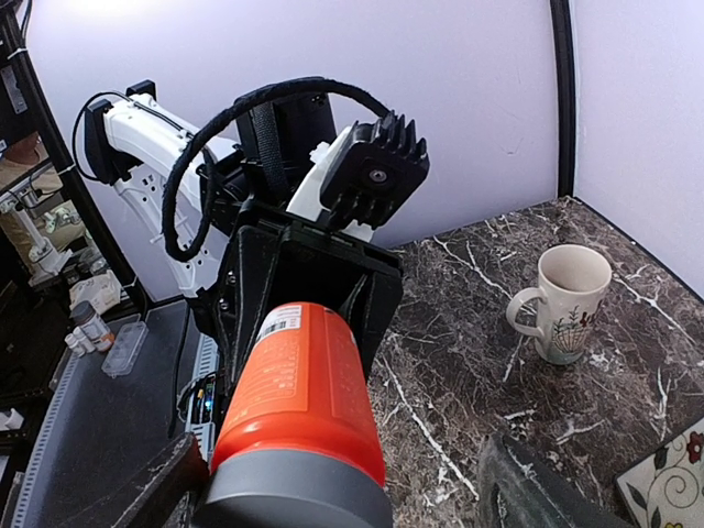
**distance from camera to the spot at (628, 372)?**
The camera depth at the spot at (628, 372) is 0.387 m.

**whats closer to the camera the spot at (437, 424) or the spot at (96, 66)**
Comparing the spot at (437, 424) and the spot at (96, 66), the smaller distance from the camera belongs to the spot at (437, 424).

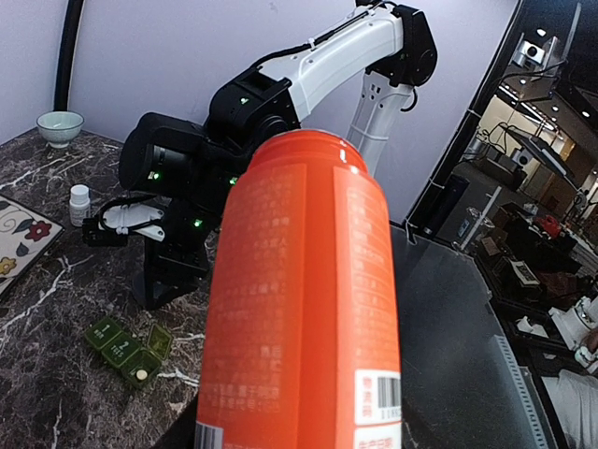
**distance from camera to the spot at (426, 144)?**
The camera depth at the spot at (426, 144) is 0.716 m.

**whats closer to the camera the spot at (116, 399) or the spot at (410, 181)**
Comparing the spot at (116, 399) and the spot at (410, 181), the smaller distance from the camera belongs to the spot at (116, 399).

